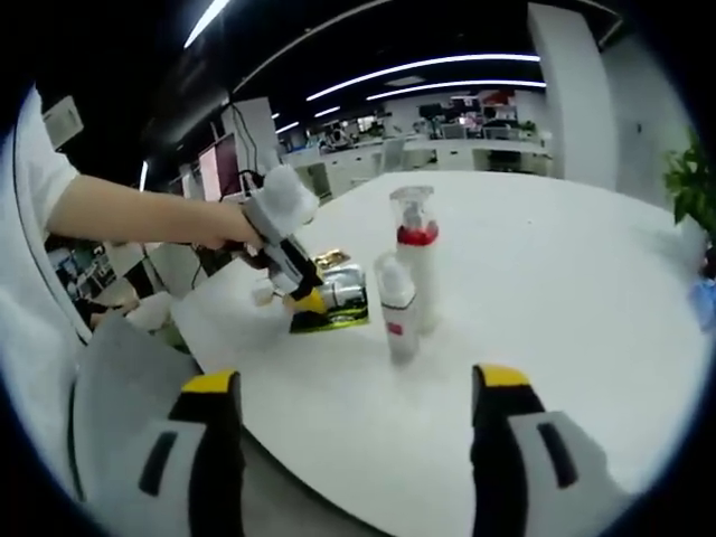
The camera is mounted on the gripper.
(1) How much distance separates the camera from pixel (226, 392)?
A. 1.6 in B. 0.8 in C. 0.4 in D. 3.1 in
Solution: D.
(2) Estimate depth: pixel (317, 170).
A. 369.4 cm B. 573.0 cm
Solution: A.
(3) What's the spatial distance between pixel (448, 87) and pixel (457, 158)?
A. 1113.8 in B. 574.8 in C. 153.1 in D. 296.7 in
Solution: C.
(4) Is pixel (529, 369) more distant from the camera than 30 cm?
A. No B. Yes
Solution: A.
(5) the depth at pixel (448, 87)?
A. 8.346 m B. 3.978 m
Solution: B.
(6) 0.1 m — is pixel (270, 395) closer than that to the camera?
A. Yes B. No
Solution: B.
